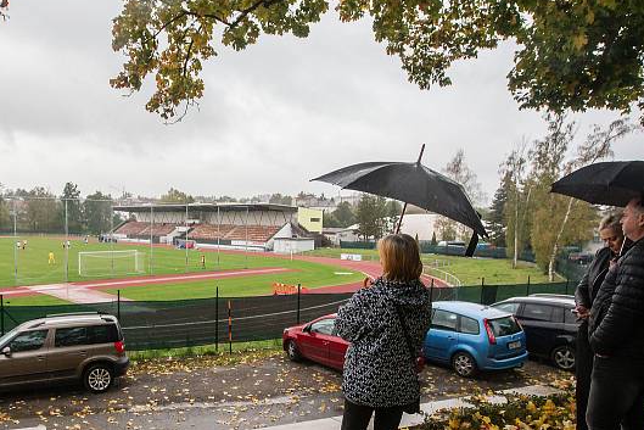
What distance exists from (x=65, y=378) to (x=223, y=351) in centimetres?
527

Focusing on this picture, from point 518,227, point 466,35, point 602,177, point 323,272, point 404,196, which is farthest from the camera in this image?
point 518,227

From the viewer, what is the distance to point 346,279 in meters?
39.1

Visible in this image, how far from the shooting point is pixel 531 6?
679 cm

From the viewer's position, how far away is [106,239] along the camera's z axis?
212 ft

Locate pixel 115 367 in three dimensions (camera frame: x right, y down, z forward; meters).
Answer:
(-4.50, 3.31, 9.78)

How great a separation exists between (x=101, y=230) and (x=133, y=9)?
6294 centimetres

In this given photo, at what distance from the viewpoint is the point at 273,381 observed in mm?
10632

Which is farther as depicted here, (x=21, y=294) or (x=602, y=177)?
(x=21, y=294)

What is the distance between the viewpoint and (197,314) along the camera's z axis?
13930 mm

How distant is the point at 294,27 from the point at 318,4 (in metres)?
0.46

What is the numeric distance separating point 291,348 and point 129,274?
29051mm

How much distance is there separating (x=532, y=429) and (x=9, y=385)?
924 cm

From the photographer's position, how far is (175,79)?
6075 mm

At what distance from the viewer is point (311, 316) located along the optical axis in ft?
54.0

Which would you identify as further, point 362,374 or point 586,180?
point 586,180

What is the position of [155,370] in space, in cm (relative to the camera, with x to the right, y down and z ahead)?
(-424, 395, 1152)

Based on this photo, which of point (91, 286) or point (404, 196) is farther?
point (91, 286)

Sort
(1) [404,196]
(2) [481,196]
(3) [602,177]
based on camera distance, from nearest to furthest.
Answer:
(1) [404,196]
(3) [602,177]
(2) [481,196]

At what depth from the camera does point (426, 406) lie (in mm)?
5852

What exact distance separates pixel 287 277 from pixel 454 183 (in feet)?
116

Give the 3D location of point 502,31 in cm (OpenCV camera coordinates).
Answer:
(265, -274, 770)

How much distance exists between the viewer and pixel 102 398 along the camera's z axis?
925 cm
